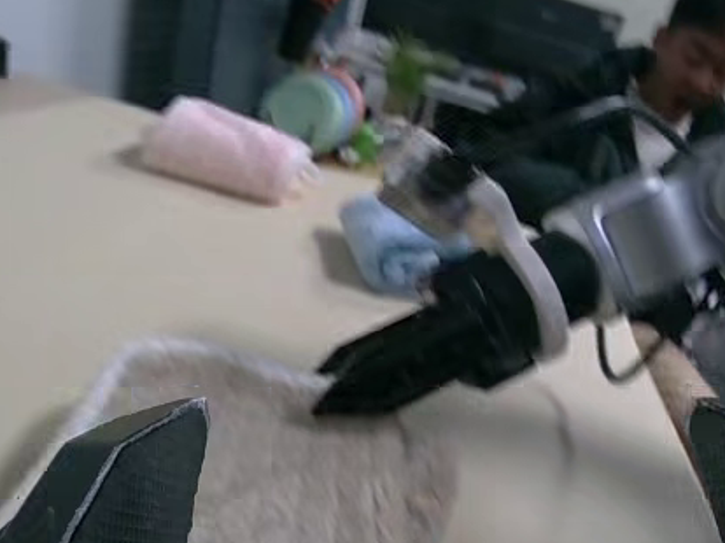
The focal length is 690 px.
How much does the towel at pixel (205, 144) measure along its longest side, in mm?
Maybe 152 millimeters.
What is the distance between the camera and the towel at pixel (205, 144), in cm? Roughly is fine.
Roughly 59 centimeters.
